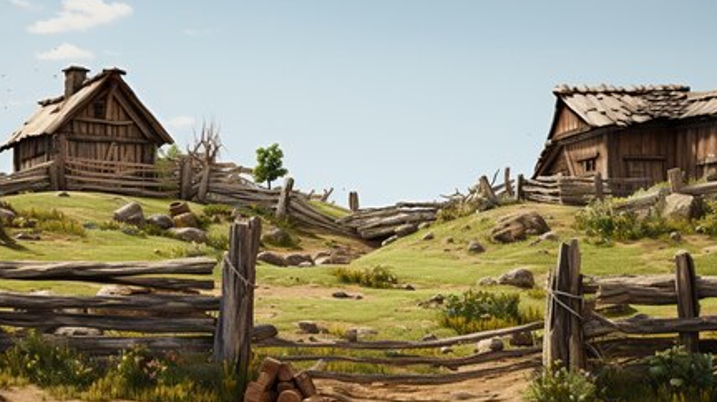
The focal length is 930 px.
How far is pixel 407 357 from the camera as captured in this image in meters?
13.4

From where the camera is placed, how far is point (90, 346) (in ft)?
40.6

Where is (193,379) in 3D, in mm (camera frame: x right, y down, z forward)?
(-2076, 2245, 11640)

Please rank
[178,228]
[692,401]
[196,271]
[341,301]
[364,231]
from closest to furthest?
[692,401], [196,271], [341,301], [178,228], [364,231]

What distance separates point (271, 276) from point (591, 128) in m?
19.7

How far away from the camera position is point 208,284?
12.7m

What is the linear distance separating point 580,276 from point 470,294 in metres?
5.04

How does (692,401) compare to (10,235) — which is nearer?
(692,401)

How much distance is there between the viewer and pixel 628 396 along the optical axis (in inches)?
437

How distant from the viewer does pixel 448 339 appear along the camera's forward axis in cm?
1375

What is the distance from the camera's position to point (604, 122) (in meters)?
34.5

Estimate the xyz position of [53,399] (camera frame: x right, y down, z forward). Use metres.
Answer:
(-3.59, 2.34, 10.94)

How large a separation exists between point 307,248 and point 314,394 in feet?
70.6

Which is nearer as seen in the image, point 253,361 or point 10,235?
point 253,361

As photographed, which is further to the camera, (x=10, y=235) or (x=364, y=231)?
(x=364, y=231)

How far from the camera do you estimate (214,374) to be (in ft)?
38.5

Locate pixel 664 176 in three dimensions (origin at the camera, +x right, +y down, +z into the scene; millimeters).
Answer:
(11848, -930, 35612)

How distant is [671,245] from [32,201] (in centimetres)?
2009

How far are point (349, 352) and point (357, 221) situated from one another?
23619 mm

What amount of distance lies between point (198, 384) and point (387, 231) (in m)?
24.9

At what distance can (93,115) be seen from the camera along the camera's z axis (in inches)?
1577

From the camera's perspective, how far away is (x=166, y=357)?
12.2 m

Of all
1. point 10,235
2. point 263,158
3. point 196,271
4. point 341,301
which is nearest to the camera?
point 196,271
